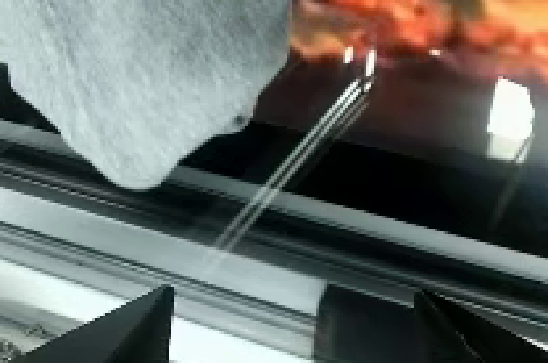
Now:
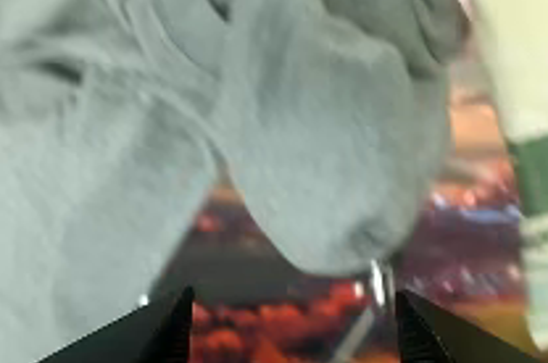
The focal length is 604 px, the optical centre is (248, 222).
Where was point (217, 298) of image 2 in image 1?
out of view
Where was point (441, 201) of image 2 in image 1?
out of view
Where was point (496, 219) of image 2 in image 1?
out of view
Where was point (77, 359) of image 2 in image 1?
on the gripper
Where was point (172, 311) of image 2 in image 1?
on the gripper
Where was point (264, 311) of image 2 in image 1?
out of view
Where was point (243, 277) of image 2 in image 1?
out of view
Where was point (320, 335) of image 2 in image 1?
out of view
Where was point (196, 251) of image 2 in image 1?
out of view
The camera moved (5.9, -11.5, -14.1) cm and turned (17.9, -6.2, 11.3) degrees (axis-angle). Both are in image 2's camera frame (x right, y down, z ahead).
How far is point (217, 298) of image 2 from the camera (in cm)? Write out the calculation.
In image 1: out of view, so can't triangulate
Depth by eye ≈ 37.3 cm
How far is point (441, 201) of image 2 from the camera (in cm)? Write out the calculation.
In image 1: out of view, so can't triangulate
Depth by eye ≈ 30.9 cm
